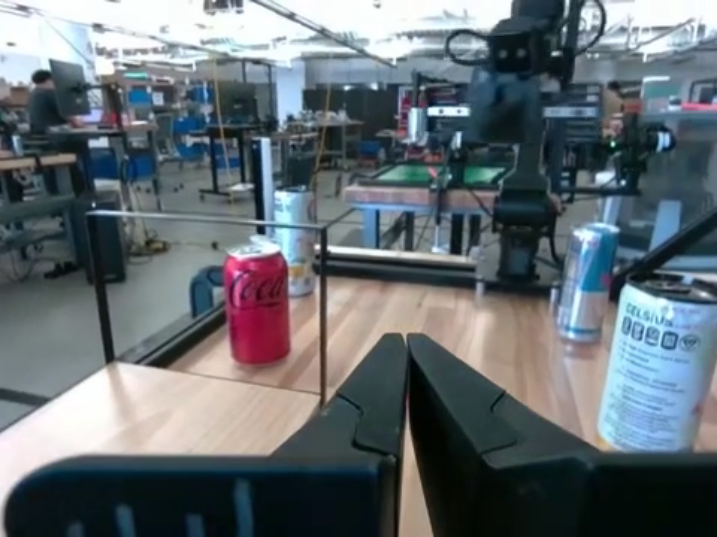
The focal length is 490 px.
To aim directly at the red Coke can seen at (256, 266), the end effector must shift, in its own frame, down.
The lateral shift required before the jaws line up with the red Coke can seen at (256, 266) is 4.6 inches to the left.
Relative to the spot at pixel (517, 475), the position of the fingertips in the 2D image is higher.
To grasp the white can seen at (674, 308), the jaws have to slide right.
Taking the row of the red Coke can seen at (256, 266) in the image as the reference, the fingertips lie below it.
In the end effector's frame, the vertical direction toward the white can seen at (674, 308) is down.
